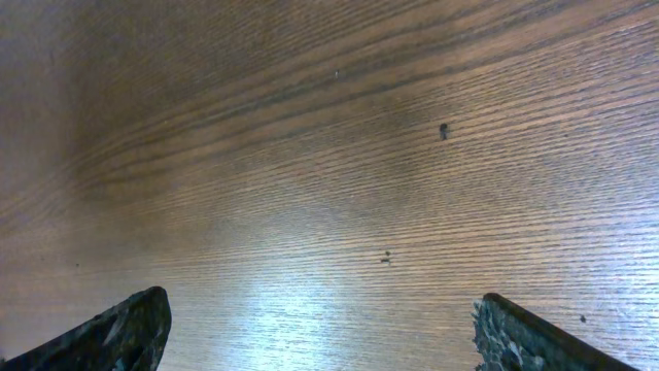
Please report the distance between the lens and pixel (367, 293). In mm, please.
The camera sees pixel (367, 293) at a depth of 182 mm.
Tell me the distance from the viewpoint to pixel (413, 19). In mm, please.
The photo places pixel (413, 19) at a depth of 138 mm.
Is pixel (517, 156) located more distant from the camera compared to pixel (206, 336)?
No.
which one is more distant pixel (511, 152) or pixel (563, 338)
When pixel (511, 152) and pixel (563, 338) are compared by camera distance, the farther is pixel (511, 152).
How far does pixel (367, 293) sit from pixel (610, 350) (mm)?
Taking depth into account, pixel (610, 350) and pixel (367, 293) are 106 mm apart.
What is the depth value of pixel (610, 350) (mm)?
The photo places pixel (610, 350) at a depth of 137 mm.
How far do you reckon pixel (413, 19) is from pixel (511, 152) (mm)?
Between pixel (413, 19) and pixel (511, 152), the distance is 68 mm.
